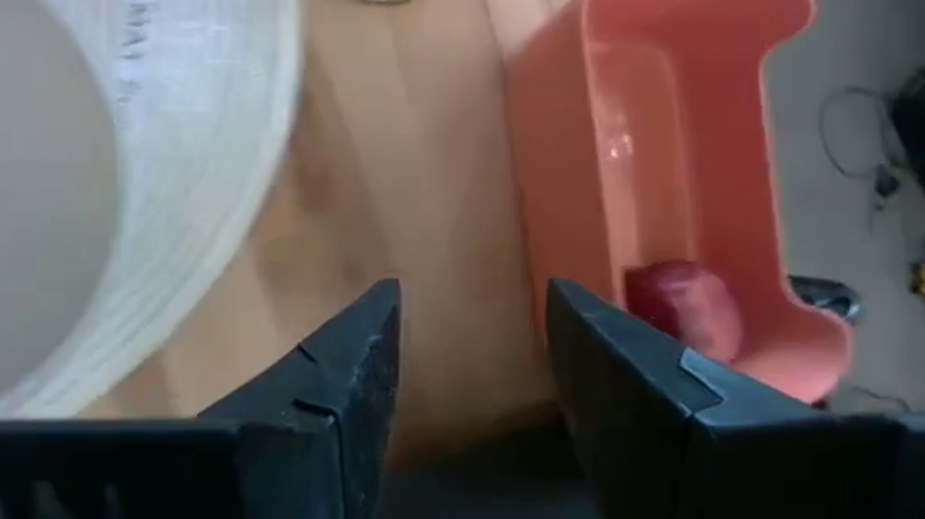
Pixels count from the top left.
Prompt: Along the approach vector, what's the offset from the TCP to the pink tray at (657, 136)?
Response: 22.8 centimeters along the approach axis.

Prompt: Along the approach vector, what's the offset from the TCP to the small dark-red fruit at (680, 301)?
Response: 12.7 centimeters along the approach axis.

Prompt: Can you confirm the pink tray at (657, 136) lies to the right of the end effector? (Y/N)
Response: Y

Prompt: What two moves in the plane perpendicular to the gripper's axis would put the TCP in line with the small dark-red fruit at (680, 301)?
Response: The gripper should go 10.4 centimeters right and 6.8 centimeters down.

